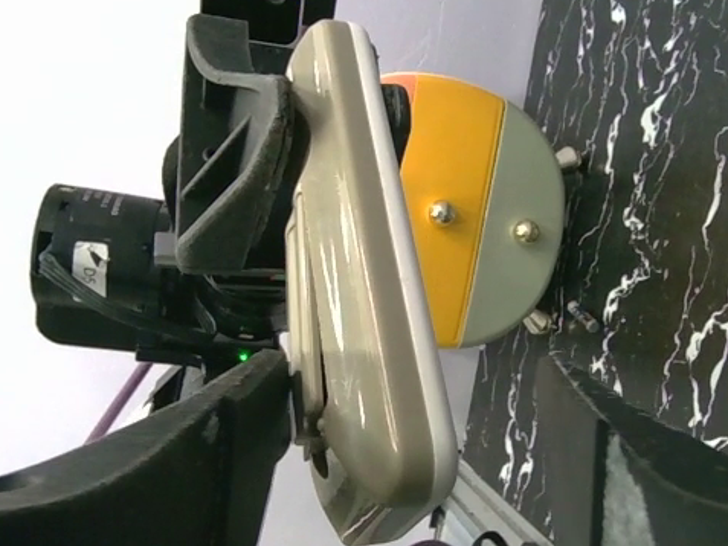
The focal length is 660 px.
Looking from the camera, how much further away is the spot at column 301, row 421 than the spot at column 191, row 517, in centimetres? Roughly is fine. Number only. Answer: 6
Looking from the camera, how much further away is the spot at column 295, row 360 than the spot at column 182, row 534, in centimetres? Roughly is fine. Number only. Answer: 7
Looking from the camera, how much further away is the spot at column 34, row 23 than the spot at column 200, row 426, in centimetres? Roughly is fine. Number only. Answer: 57
Give me the depth of the spot at column 86, row 192. (in centimetres) Roughly is fine. Number only. Answer: 31
Estimate how far the spot at column 295, row 360 lies from the spot at column 200, row 426 in the physical scene. (in centimetres) Roughly is fine. Number only. Answer: 5
The spot at column 191, row 517 is how far from the spot at column 34, row 23, in centimetres? Roughly is fine. Number only. Answer: 71
